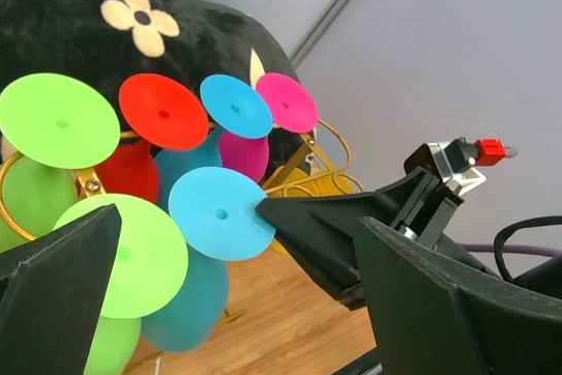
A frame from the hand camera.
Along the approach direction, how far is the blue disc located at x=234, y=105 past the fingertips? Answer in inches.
8.0
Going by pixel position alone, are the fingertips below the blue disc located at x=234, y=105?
yes
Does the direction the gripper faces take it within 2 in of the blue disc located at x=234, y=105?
no
